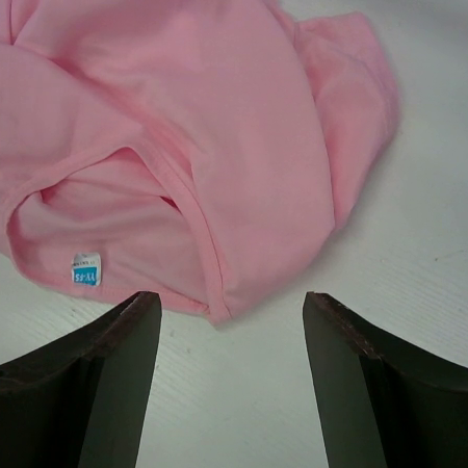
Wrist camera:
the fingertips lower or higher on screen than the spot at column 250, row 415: higher
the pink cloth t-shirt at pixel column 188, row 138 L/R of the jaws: left
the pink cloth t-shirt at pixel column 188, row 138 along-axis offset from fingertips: 16 cm
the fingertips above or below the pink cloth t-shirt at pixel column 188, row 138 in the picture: below
